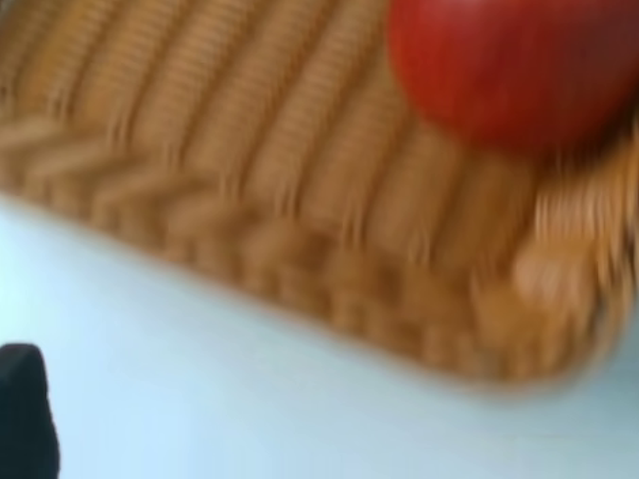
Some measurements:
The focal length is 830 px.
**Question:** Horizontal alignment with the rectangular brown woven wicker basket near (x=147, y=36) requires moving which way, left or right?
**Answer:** left

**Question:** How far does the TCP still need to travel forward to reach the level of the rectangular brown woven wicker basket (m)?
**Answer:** 0.229

